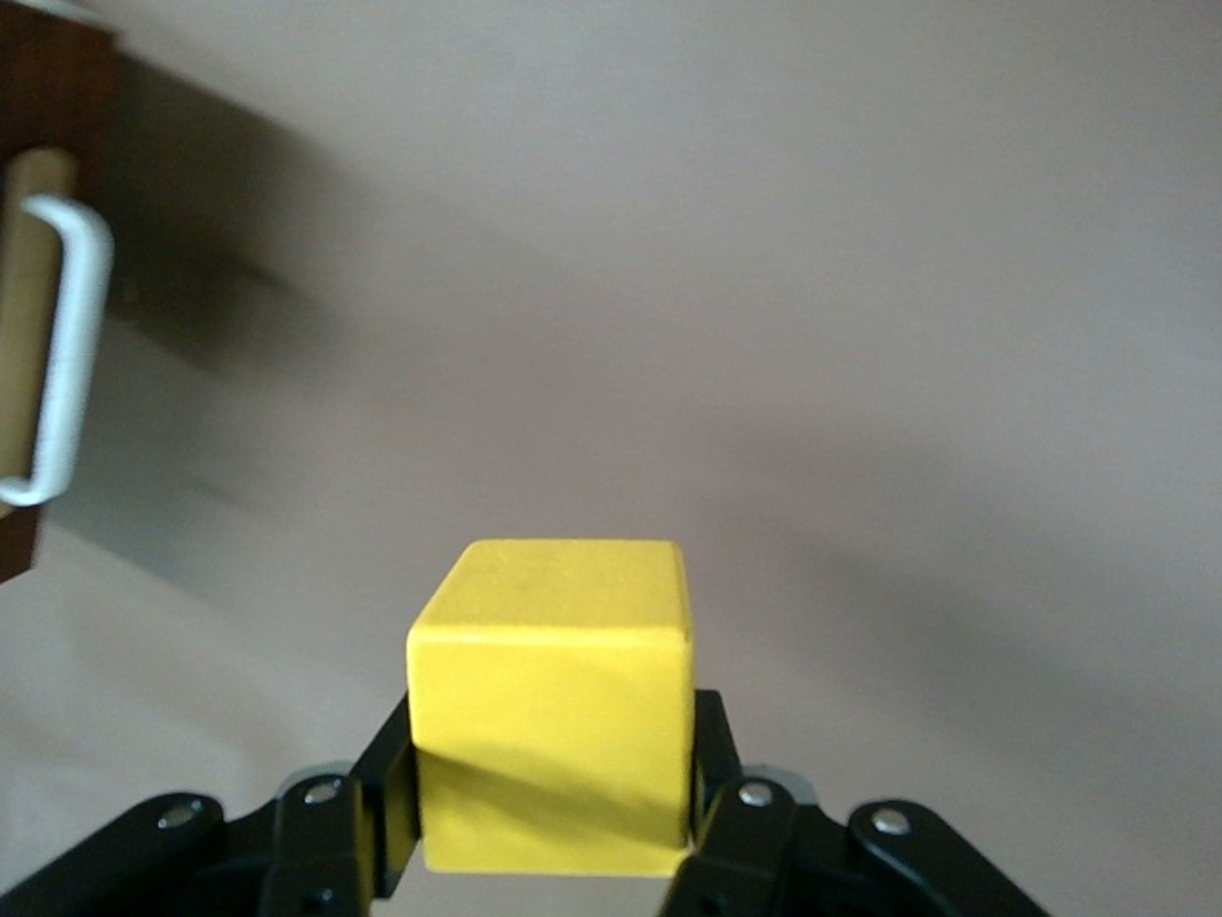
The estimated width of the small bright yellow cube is 48 millimetres.
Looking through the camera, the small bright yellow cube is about 122 millimetres away.
